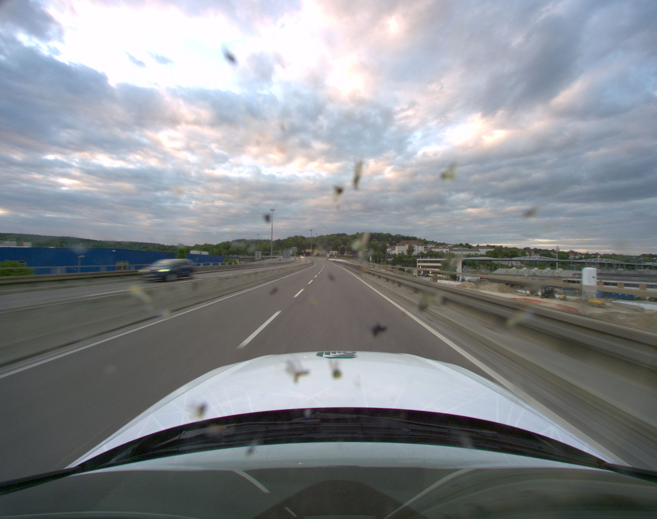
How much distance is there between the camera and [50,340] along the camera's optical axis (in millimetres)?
4616

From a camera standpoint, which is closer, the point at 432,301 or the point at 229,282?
the point at 432,301

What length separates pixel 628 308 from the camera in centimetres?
5375

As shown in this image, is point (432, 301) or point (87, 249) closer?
point (432, 301)

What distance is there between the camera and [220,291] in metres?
11.7

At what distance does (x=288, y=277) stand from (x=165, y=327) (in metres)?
16.3

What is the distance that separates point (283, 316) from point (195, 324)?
6.98 feet

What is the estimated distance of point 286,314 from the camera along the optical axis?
277 inches

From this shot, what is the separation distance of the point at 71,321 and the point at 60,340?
89 centimetres

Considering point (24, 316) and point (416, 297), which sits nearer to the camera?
point (24, 316)

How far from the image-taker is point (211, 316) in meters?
6.91

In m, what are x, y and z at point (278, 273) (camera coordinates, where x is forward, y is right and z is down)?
(25.25, -5.64, 1.58)

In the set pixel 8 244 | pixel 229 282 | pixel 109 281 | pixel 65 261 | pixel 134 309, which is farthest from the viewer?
pixel 8 244

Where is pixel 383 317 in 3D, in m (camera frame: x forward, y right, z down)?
(6.36, 1.30, 1.53)

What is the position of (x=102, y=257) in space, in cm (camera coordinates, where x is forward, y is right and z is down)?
(5649, -5305, -11)

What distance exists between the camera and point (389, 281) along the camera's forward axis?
14.4m

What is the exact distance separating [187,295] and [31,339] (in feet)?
16.3

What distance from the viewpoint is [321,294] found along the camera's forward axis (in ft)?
35.8

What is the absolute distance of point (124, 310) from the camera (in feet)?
21.9

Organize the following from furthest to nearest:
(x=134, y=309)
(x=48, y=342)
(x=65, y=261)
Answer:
(x=65, y=261) > (x=134, y=309) > (x=48, y=342)

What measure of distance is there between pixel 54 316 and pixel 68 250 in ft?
243

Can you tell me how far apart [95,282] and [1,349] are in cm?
1447

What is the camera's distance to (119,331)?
5.56 meters
